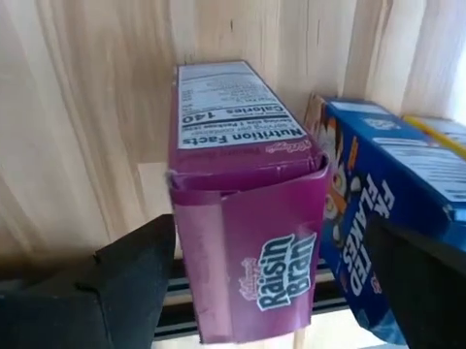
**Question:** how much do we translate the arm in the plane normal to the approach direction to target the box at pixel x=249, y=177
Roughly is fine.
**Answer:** 1 centimeter to the left, 3 centimeters up

